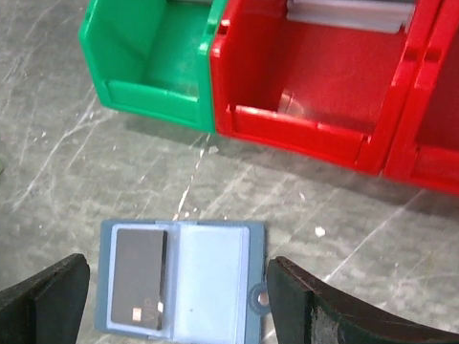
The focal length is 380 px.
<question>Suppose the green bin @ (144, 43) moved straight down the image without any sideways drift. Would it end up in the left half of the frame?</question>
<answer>yes</answer>
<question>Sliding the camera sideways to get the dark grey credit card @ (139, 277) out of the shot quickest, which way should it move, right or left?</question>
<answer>right</answer>
